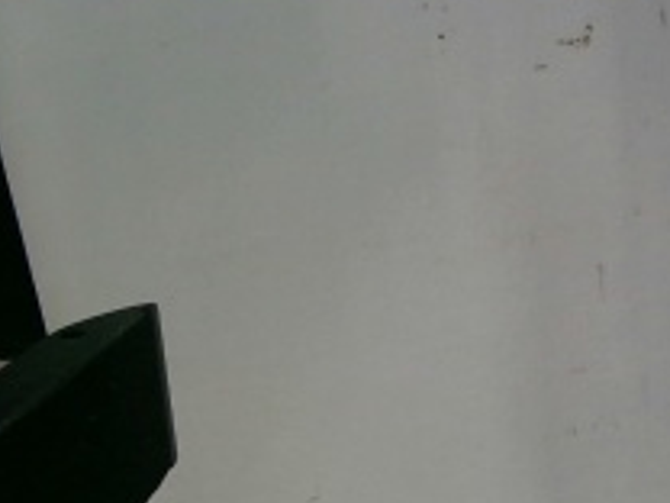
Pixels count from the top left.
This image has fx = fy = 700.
i need the depth for the point at (x=652, y=465)
I need it in millimeters.
About 284 mm from the camera.
Work out how far the point at (x=130, y=262) is from the point at (x=642, y=95). I need it in millimeters.
My estimate is 222 mm.
Tell me how far into the scene the point at (x=642, y=95) sits, measured from the camera. I need it in millimeters.
Maybe 267 mm.
What is the true 3D distance from the point at (x=652, y=465) to the point at (x=88, y=266)? I need it in millimeters.
Close to 257 mm.
Tell me if the point at (x=188, y=282) is beyond 200 mm from the camera. (Y/N)
Y
please estimate depth for the point at (x=368, y=388)
I need it in millimeters.
Approximately 301 mm.
Camera-to-point at (x=172, y=285) range? I need it in millimeters.
310 mm, roughly.
